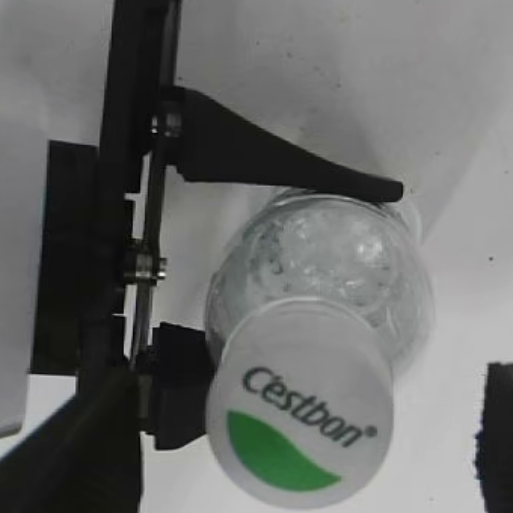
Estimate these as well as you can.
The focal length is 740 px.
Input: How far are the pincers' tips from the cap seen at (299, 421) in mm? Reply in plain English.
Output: I'd put it at 3 millimeters.
